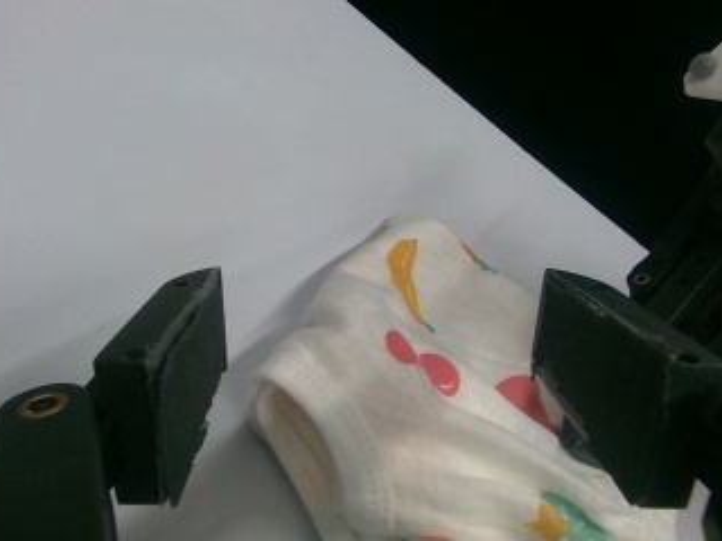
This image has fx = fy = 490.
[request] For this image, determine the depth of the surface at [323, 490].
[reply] 12.6cm.
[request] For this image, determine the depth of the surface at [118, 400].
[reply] 6.4cm.
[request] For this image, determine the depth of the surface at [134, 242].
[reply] 15.7cm.
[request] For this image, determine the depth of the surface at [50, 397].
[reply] 6.3cm.
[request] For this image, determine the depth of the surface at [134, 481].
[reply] 6.7cm.
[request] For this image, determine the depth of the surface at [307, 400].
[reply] 11.5cm.
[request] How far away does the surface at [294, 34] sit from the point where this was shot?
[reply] 34.2cm.
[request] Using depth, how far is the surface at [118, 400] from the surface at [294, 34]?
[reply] 33.4cm.
